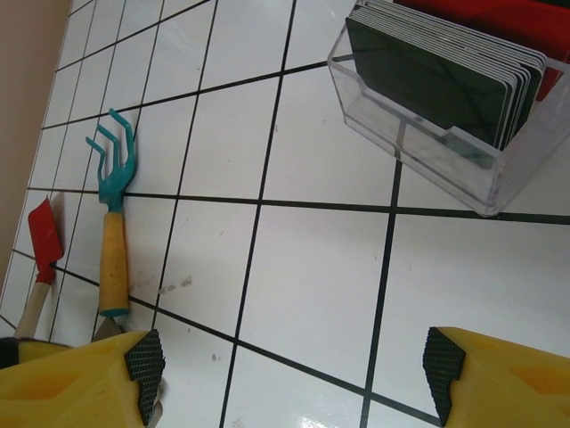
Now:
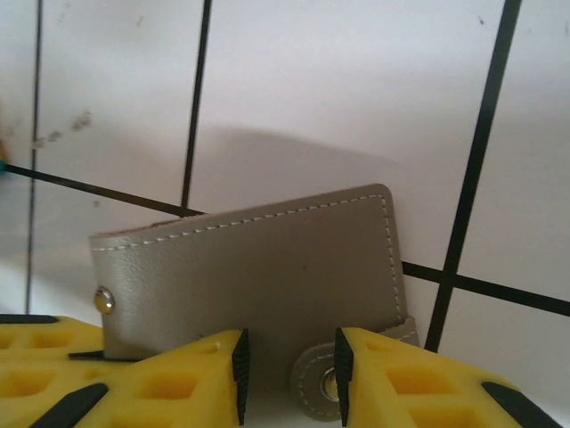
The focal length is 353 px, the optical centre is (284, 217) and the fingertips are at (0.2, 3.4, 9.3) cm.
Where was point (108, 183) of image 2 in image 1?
[196, 318]
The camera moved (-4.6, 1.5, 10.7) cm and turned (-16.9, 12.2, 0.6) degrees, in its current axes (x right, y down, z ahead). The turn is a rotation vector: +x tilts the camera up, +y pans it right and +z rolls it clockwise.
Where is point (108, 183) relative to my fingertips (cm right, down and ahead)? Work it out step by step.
In image 1: (196, 318)
Lens distortion: small
Without the rotation = (196, 318) rotated by (16.9, -12.2, -0.6) degrees = (116, 216)
Parallax in y = 216 - 183 = 33 px
Pixels from centre = 216 - 217 = -1 px
Depth = (focal length × move down - pixels from centre × move ahead) / parallax = (353 × 1.5 - (-1) × 10.7) / 33 = (529.5 - (-10.7)) / 33 = 540.2 / 33 = 16.4 cm
Right of the camera = (x - centre x) × depth / focal length = (108 - 284) × 16.4 / 353 = -8.2 cm
Down from the camera = (y - centre y) × depth / focal length = (183 - 217) × 16.4 / 353 = -1.6 cm
Offset = (right, down, depth) - fingertips = (-8.2, -1.6, 16.4) - (0.2, 3.4, 9.3) = (-8.4, -5.0, 7.1) cm
Between the fingers? no
